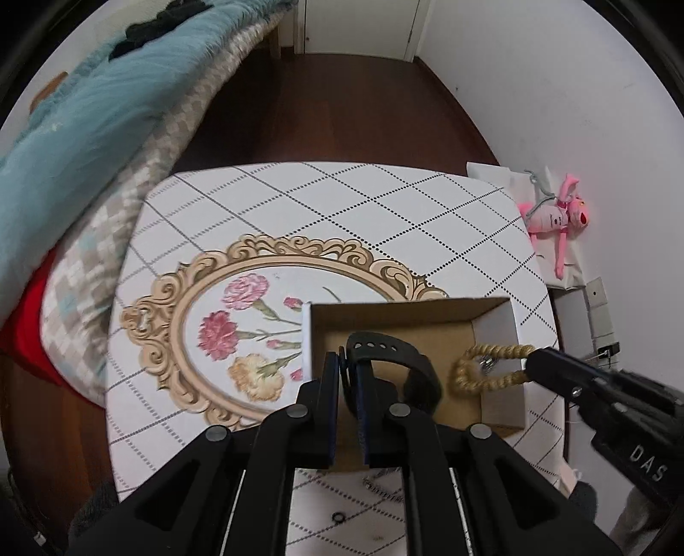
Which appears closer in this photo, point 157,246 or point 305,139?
point 157,246

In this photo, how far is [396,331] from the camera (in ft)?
0.801

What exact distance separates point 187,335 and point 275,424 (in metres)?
0.205

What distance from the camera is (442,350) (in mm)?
242

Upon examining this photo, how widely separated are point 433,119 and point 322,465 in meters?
1.501

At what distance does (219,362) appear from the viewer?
22.2 cm

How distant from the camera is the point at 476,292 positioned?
274 millimetres

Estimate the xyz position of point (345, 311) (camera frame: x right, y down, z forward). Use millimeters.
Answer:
(1, 16, 201)

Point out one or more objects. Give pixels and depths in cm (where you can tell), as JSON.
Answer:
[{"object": "black watch", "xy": [396, 364]}, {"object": "box", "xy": [498, 319], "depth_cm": 21.2}]

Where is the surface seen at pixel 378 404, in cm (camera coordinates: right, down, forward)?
(1.2, 3.9, 8.4)

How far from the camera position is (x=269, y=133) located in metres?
0.951

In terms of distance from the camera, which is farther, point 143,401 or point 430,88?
point 430,88

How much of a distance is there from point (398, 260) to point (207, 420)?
0.255m

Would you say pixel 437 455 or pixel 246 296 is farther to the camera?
pixel 246 296

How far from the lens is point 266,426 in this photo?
7.0 cm

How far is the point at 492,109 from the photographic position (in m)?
0.853

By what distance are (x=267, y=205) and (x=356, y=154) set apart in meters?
0.800

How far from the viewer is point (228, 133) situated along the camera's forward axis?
0.936 meters
